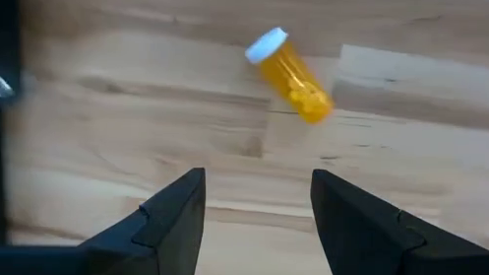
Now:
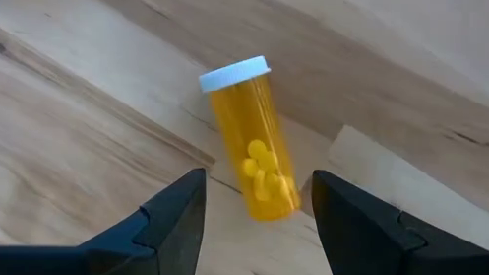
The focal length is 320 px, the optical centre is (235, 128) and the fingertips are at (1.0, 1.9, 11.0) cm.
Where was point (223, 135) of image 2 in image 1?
[271, 84]
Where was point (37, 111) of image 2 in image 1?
[152, 117]
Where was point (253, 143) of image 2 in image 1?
[291, 81]
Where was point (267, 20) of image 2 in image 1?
out of view
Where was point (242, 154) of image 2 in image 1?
[287, 90]
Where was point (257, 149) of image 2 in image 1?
[295, 83]
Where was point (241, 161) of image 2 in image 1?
[288, 94]
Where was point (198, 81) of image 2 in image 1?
[245, 57]
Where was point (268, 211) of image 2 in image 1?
[315, 116]
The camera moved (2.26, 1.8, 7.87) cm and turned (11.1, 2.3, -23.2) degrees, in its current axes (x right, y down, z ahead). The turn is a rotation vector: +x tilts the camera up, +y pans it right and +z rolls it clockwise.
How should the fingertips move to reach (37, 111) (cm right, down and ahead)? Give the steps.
Same point in image 1: (152, 117)
Lens distortion: small
Without the rotation = (152, 117) rotated by (-11.1, -2.3, 23.2) degrees = (137, 143)
Shift in x = 137 - 37 = 100 px
Pixels from centre = 137 - 235 = -98 px
Depth = (focal length × move right - pixels from centre × move ahead) / shift = (320 × 2.26 - (-98) × 7.87) / 100 = (723.2 - (-771.26)) / 100 = 1494.46 / 100 = 14.9 cm
Right of the camera = (x - centre x) × depth / focal length = (37 - 235) × 14.9 / 320 = -9.2 cm
Down from the camera = (y - centre y) × depth / focal length = (111 - 128) × 14.9 / 320 = -0.8 cm
Offset = (right, down, depth) - fingertips = (-9.2, -0.8, 14.9) - (1.0, 1.9, 11.0) = (-10.2, -2.7, 3.9) cm
Between the fingers? no
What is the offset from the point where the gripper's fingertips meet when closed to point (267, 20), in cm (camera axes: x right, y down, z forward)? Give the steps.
Same point in image 1: out of view, so can't triangulate
Depth by eye ≈ 13.9 cm
Right of the camera = (x - centre x) × depth / focal length = (267 - 235) × 13.9 / 320 = 1.4 cm
Down from the camera = (y - centre y) × depth / focal length = (20 - 128) × 13.9 / 320 = -4.7 cm
Offset = (right, down, depth) - fingertips = (1.4, -4.7, 13.9) - (1.0, 1.9, 11.0) = (0.4, -6.6, 2.9) cm
Between the fingers? no
